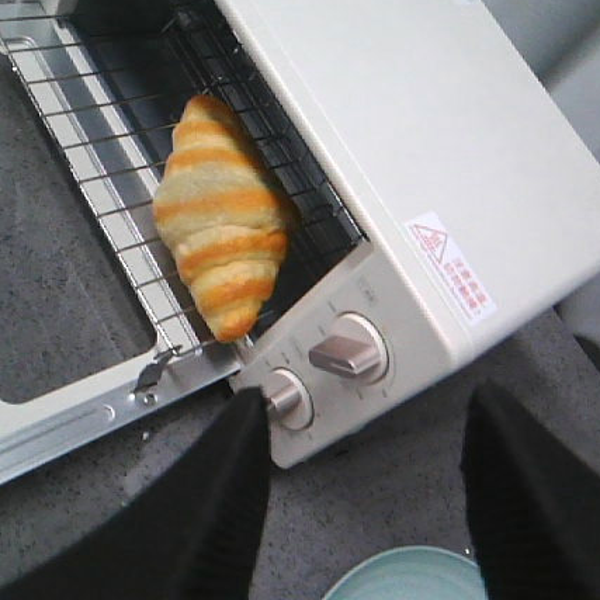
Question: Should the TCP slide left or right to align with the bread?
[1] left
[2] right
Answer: [1]

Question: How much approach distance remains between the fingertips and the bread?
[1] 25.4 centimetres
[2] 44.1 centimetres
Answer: [1]

